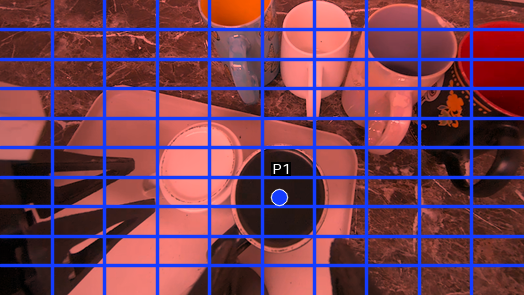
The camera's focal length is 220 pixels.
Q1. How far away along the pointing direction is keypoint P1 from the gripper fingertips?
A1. 7.3cm

